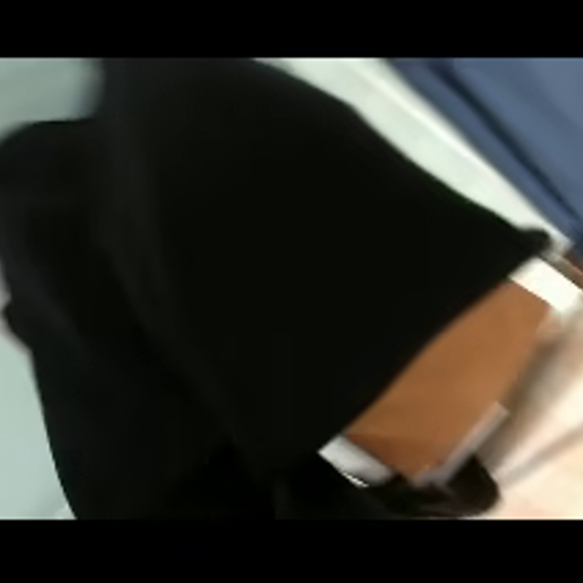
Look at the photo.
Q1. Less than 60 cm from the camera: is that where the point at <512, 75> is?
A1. yes

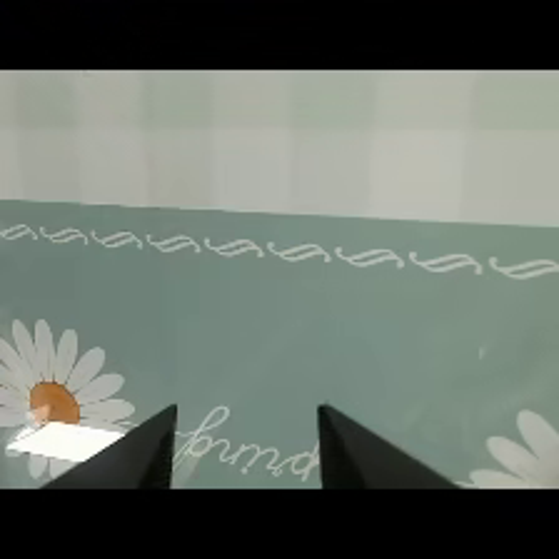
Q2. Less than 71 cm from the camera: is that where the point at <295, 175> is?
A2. yes

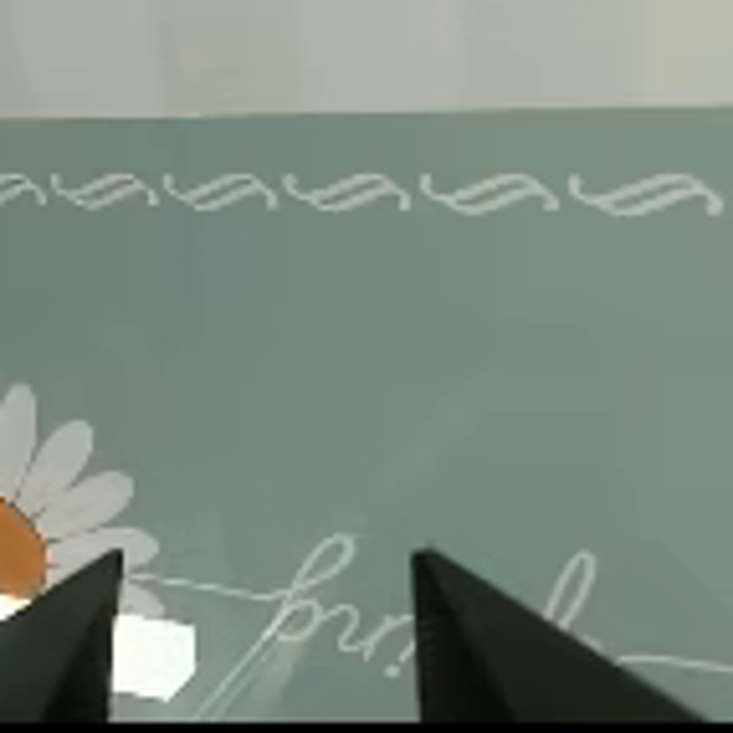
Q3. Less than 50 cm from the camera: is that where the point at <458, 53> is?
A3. yes

